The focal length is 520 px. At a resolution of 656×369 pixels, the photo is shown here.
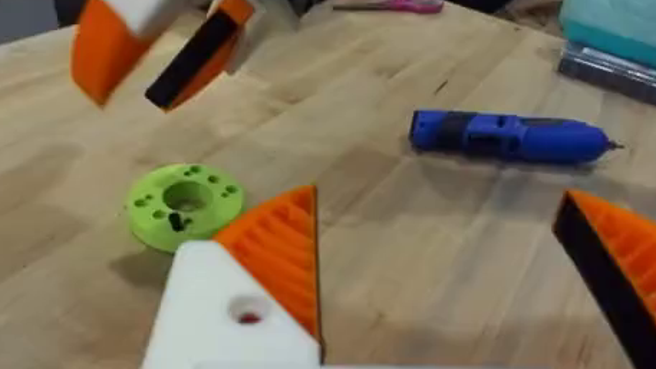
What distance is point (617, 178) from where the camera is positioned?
1.809ft

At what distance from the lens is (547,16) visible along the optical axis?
1511mm

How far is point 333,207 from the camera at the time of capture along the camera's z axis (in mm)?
446

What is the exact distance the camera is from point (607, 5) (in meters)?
0.729

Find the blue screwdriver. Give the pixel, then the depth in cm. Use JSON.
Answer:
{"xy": [507, 135], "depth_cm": 52.3}

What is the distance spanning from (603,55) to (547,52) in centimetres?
9.1

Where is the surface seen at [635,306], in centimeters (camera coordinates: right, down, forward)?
(7.5, 3.0, 12.9)

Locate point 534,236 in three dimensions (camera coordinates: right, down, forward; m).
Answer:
(0.178, 0.045, 0.455)

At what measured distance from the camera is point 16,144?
1.480 feet

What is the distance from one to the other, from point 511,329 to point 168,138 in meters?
0.337

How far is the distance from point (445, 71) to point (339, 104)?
0.196 m

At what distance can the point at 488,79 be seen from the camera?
70.6 cm

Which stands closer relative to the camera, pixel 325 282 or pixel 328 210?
pixel 325 282

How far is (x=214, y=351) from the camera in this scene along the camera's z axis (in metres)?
0.105

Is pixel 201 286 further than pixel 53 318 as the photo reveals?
No

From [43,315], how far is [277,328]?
274mm

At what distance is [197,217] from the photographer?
0.382 metres

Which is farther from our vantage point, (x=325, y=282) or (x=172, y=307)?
(x=325, y=282)

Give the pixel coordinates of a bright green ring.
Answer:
(185, 201)
